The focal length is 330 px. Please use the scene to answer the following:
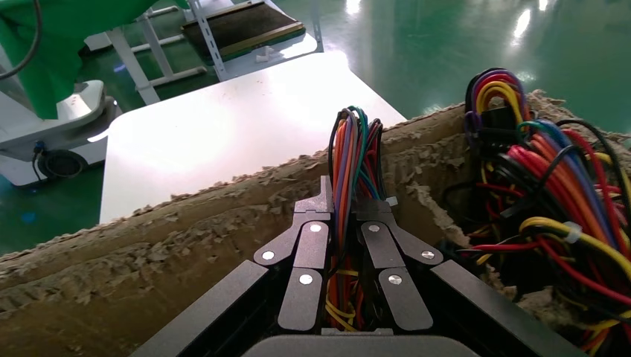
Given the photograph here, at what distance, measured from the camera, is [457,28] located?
236.6 cm

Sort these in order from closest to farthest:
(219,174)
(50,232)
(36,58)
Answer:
(219,174)
(36,58)
(50,232)

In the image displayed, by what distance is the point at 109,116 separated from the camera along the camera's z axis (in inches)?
67.16

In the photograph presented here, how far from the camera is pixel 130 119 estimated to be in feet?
2.564

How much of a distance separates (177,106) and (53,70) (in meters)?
0.773

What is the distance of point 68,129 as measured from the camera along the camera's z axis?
157.9cm

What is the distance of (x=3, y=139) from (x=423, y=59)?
91.23 inches

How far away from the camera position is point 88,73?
281.4 centimetres

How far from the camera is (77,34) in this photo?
1096 millimetres

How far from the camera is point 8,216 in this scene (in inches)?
65.08

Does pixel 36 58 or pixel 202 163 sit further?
pixel 36 58

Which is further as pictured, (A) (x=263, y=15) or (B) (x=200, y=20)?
(A) (x=263, y=15)

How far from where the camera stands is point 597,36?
202.5cm

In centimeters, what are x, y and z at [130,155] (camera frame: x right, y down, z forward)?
(-39.6, -5.8, 68.1)

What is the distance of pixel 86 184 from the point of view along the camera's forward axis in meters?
1.718

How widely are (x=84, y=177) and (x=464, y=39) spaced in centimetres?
254.3

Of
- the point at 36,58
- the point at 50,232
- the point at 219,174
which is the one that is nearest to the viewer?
the point at 219,174

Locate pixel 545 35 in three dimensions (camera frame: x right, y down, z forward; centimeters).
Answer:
(150.8, -97.5, 212.6)

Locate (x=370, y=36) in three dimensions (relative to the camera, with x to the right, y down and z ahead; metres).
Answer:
(0.409, -1.125, 2.498)

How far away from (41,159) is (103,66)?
165.7 cm

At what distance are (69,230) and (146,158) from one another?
120.2 centimetres

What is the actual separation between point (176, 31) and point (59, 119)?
1.801 metres

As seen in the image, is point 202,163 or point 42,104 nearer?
point 202,163
